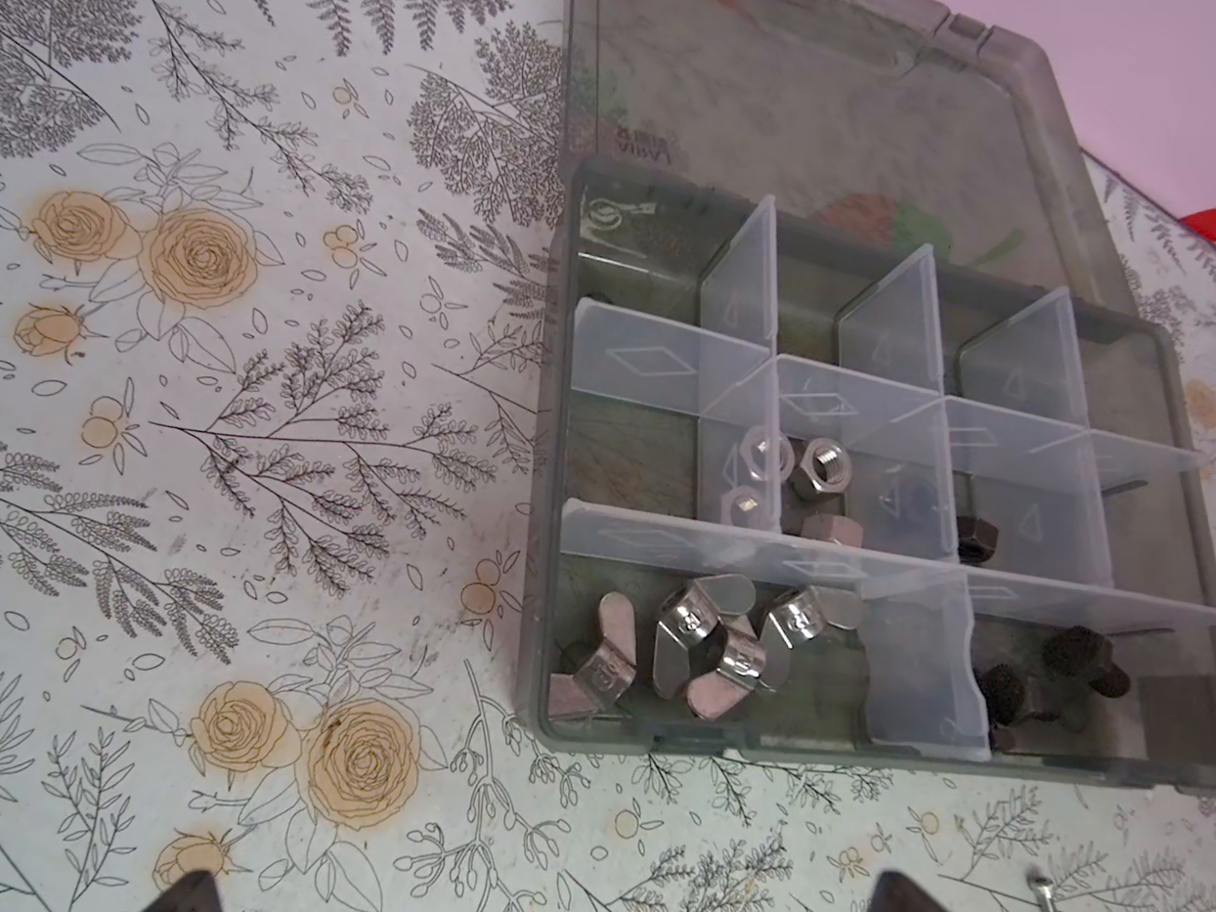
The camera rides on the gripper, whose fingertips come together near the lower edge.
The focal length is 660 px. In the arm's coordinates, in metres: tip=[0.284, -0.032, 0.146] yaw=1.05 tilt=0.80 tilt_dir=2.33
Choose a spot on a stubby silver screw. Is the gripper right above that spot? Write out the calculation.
Stubby silver screw: at (1040, 880)
Going straight down, the gripper lands at: (439, 804)
Gap right in the picture ≈ 0.248 m
Gap up in the picture ≈ -0.035 m
Picture right, in the arm's axes = (cos(yaw), sin(yaw)) = (cos(1.05), sin(1.05)) = (0.498, 0.867)
Picture up, in the arm's axes = (-sin(yaw), cos(yaw)) = (-0.867, 0.498)
Move = gap right × picture right + gap up × picture up = 0.248 × (0.498, 0.867) + (-0.035) × (-0.867, 0.498) = (0.154, 0.198) m
Target = tip + move = (0.284, -0.032) + (0.154, 0.198) = (0.438, 0.166) m
Length of the move = √(0.154² + 0.198²) = 0.251 m
Lined up (within 0.02 m)? 0.251 ≥ 0.02, so no
